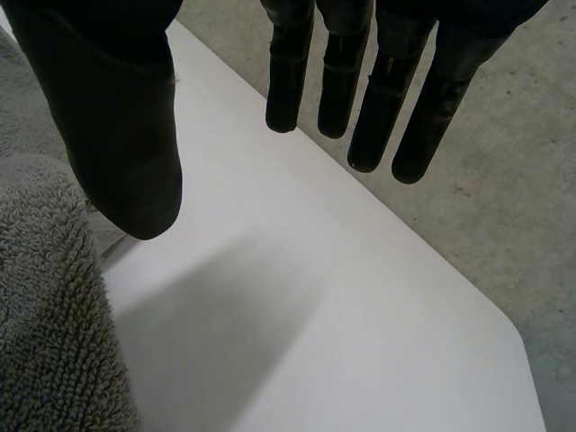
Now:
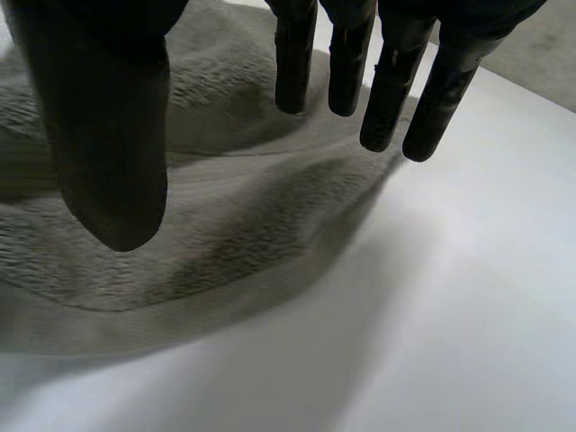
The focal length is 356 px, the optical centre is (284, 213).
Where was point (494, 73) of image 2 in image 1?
[317, 144]
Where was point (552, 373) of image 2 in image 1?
out of view
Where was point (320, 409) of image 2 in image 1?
out of view
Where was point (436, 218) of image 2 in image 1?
[134, 324]
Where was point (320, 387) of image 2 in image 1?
out of view
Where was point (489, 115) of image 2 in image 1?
[285, 190]
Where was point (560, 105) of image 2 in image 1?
[363, 186]
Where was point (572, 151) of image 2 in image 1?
[350, 236]
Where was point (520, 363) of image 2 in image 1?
out of view
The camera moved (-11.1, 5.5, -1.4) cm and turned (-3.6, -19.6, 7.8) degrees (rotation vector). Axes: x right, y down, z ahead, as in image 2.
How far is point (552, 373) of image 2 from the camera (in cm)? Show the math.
Match in image 1: out of view, so can't triangulate
Estimated depth ≈ 17.6 cm
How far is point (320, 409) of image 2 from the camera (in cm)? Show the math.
Match in image 1: out of view, so can't triangulate
Estimated depth ≈ 13.6 cm
